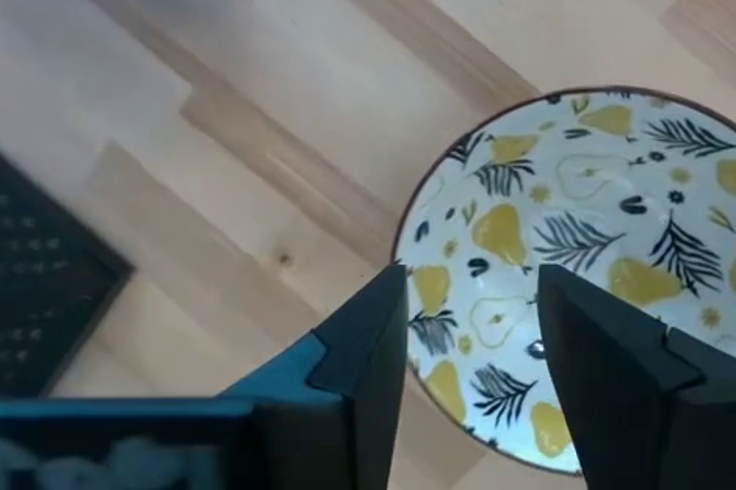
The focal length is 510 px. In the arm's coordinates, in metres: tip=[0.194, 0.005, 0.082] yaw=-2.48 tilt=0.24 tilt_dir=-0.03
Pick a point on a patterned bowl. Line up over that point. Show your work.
Patterned bowl: pixel (613, 265)
Where the gripper would land: (505, 216)
Offset right in the image ≈ 0.039 m
Offset up in the image ≈ -0.018 m
Image right, in the arm's axes = (cos(yaw), sin(yaw)) = (cos(-2.48), sin(-2.48)) = (-0.789, -0.614)
Image up, in the arm's axes = (-sin(yaw), cos(yaw)) = (0.614, -0.789)
Move = offset right · image right + offset up · image up = 0.039 · (-0.789, -0.614) + (-0.018) · (0.614, -0.789) = (-0.042, -0.010) m
New position = tip + move = (0.194, 0.005) + (-0.042, -0.010) = (0.152, -0.005) m
Length of the move = √((-0.042)² + (-0.010)²) = 0.043 m
Lined up before moving (within 0.02 m)? 0.043 ≥ 0.02, so no
